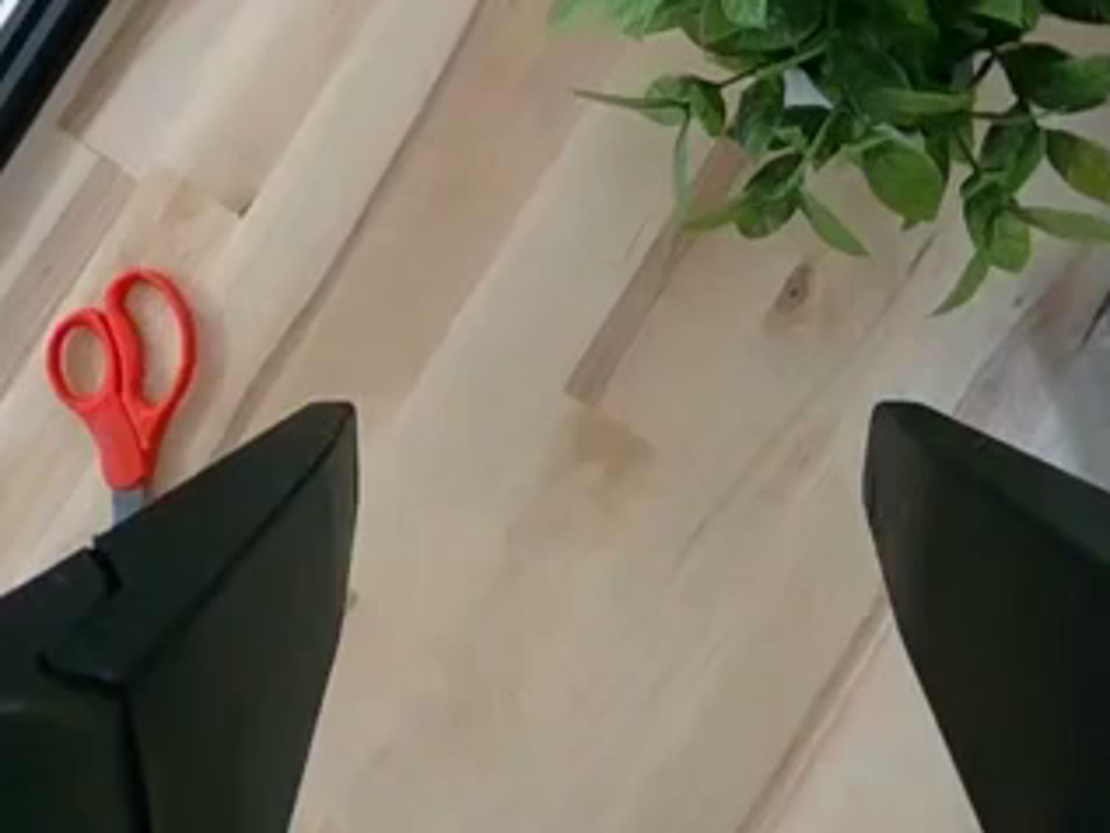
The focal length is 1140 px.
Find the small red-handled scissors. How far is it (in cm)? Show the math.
Pixel: (127, 418)
Edge pixels: (82, 416), (196, 361)
Apparent size = sqrt((196 - 82)**2 + (416 - 361)**2) = 127 px
Physical size ~ 4.6 cm
Depth = focal length * physical size / apparent size = 1140 * 4.6 / 127 = 41.3 cm
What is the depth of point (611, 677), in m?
0.363
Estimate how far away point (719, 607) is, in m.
0.360
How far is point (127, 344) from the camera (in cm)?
40.9
